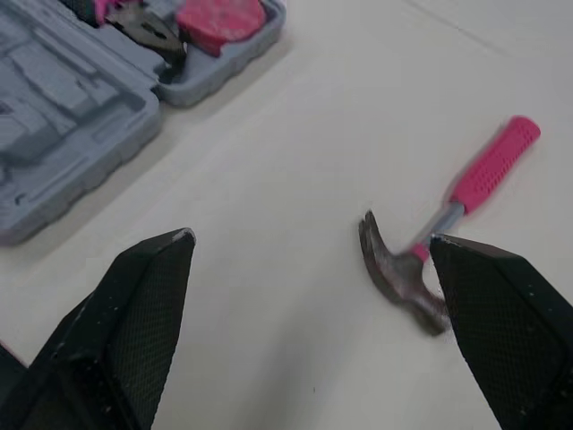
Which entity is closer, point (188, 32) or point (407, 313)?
point (407, 313)

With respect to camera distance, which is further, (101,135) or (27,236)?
(101,135)

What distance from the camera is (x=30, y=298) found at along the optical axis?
0.555 feet

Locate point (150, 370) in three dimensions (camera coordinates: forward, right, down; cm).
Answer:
(6.9, -2.7, 3.0)

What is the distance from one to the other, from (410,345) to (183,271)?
137 mm

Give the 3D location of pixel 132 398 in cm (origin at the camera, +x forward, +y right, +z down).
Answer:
(6.1, -2.8, 3.2)

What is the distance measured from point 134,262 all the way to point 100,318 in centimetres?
1.4

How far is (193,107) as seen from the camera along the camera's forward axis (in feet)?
0.764

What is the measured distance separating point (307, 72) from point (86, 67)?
5.90 inches

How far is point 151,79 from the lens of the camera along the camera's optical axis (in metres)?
0.217

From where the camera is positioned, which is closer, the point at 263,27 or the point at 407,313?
the point at 407,313

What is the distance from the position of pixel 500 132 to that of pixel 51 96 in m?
0.306

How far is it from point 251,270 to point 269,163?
0.235ft

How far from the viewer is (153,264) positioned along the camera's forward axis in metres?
0.071

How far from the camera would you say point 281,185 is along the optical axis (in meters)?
0.217

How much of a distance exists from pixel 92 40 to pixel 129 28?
2.6 centimetres

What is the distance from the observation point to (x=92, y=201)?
19.4 cm

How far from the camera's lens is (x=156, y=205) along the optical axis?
0.199 meters

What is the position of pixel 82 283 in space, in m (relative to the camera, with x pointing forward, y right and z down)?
(0.175, -0.103, 0.034)

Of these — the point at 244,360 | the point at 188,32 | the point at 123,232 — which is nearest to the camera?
the point at 244,360

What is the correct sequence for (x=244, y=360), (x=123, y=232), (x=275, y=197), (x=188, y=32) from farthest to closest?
(x=188, y=32) > (x=275, y=197) > (x=123, y=232) > (x=244, y=360)

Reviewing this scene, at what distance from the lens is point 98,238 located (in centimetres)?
18.6

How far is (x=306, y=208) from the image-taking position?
8.34 inches
